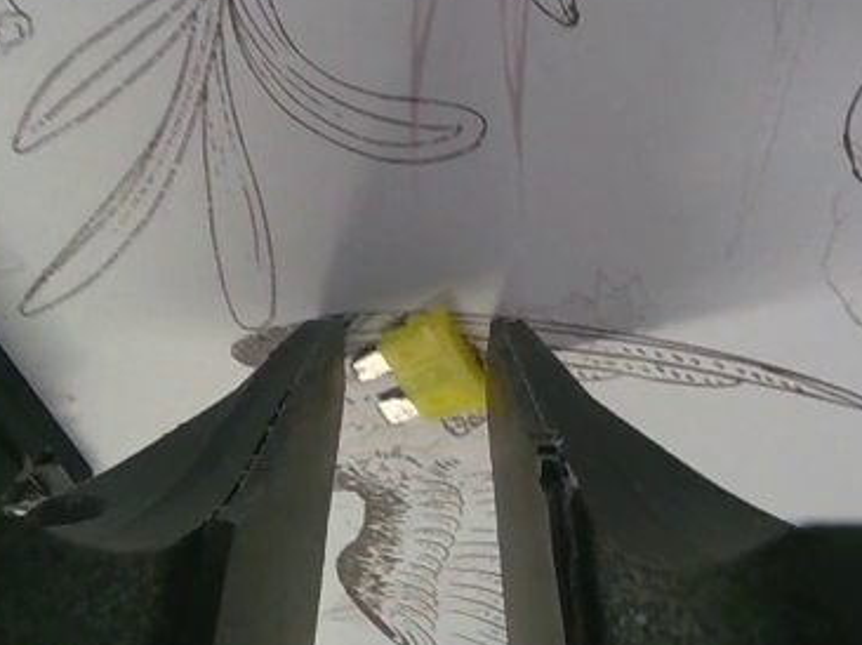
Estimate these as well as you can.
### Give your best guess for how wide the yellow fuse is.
13 mm

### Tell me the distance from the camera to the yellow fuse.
151 mm

